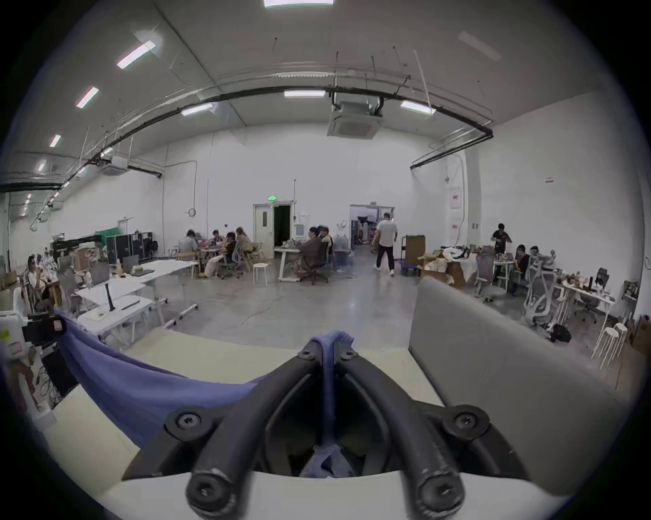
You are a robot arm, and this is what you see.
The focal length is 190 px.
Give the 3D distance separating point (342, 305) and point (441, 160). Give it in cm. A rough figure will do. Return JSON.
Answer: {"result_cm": 744}
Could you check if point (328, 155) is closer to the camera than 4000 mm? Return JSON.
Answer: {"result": false}
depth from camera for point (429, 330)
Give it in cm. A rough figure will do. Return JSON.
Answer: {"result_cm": 90}
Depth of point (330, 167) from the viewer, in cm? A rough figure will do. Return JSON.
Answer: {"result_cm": 644}
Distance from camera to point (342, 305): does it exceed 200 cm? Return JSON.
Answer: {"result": true}
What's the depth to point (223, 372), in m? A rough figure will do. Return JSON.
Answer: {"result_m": 0.86}
